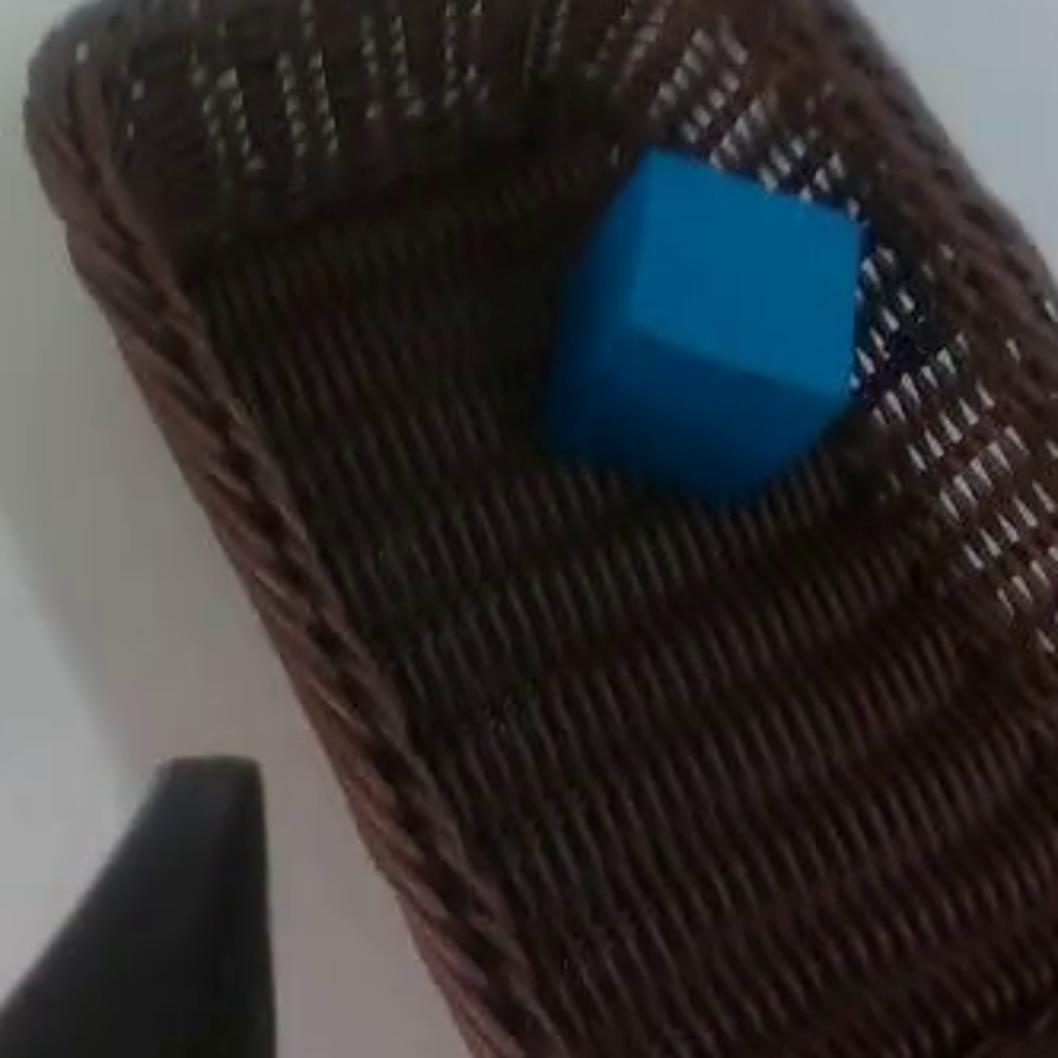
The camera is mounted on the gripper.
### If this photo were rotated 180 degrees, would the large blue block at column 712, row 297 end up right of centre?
no

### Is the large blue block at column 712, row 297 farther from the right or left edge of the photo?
left

